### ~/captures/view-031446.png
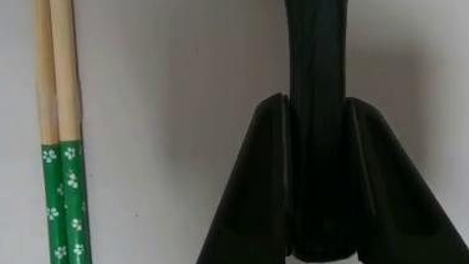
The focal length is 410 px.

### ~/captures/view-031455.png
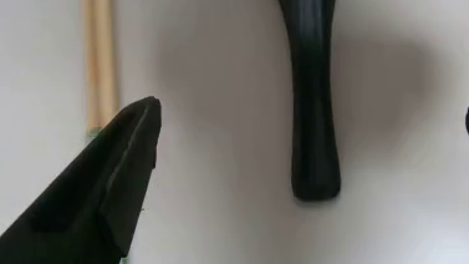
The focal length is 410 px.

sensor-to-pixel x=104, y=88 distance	20.0 cm
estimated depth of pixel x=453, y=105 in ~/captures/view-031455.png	17.9 cm
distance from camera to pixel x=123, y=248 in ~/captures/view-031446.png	17.7 cm
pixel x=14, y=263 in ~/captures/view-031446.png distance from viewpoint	18.3 cm
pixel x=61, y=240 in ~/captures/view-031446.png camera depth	17.4 cm
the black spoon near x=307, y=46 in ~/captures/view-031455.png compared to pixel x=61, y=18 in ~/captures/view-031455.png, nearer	the black spoon near x=307, y=46 in ~/captures/view-031455.png
